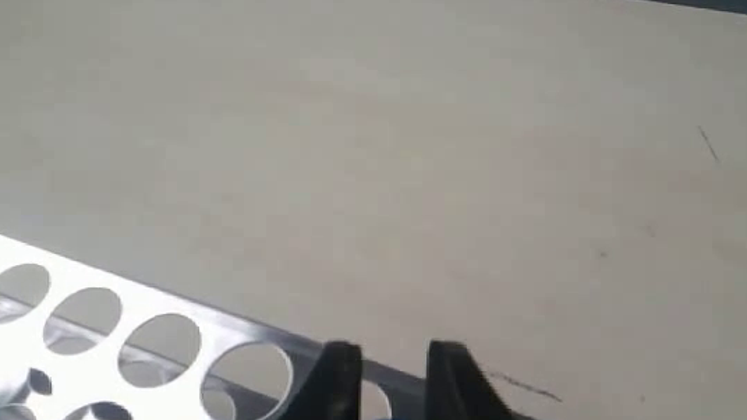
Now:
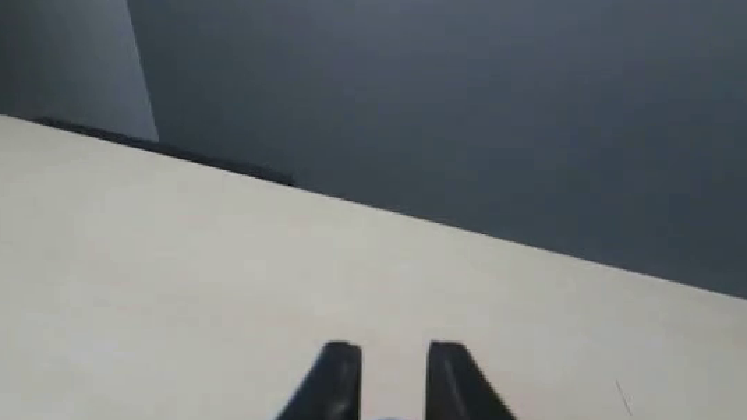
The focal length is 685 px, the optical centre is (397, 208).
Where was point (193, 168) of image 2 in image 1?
out of view
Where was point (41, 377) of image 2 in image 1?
[10, 157]
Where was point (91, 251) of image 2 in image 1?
[64, 27]
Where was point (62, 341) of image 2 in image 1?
[33, 119]
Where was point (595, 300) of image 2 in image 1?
[672, 44]
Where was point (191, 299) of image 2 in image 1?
[180, 70]
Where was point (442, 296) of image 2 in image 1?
[479, 52]
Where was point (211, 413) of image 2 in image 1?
[205, 186]
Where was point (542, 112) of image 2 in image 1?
out of view
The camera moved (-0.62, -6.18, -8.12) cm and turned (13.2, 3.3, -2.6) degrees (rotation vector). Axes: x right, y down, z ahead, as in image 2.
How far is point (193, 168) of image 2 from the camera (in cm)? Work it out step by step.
Match in image 1: out of view, so can't triangulate
Depth by eye ≈ 70.8 cm
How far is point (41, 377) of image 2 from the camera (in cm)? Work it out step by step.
Match in image 1: (10, 157)
Lens distortion: small
Corrected for the turn = (10, 157) rotated by (-13.2, -3.3, 2.6) degrees = (-48, 297)
Disparity in x = -48 - 41 = -89 px
Pixels from centre = -48 - 397 = -445 px
Depth = (focal length × move right - pixels from centre × move ahead) / disparity = (685 × (-0.62) - (-445) × (-8.12)) / (-89) = (-424.7 - 3613.4) / (-89) = -4038.1 / (-89) = 45.4 cm
